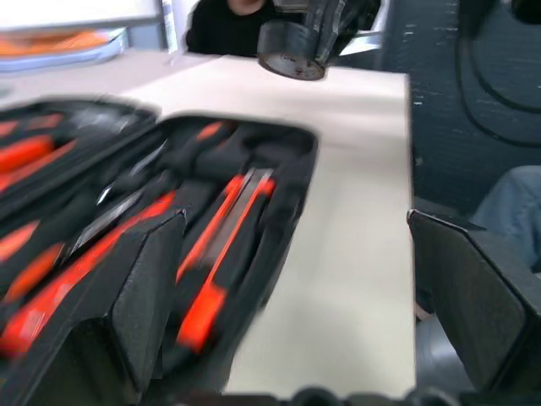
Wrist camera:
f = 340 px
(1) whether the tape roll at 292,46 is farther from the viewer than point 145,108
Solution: no
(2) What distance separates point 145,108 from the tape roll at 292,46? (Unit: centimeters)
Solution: They're about 15.6 cm apart.
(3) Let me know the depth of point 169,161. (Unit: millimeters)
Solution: 222 mm or so.
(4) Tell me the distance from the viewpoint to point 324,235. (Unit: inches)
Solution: I'd estimate 7.0 in.
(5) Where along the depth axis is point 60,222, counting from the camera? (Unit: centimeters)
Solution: The camera is 17.3 cm from point 60,222.
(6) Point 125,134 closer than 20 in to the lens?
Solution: yes
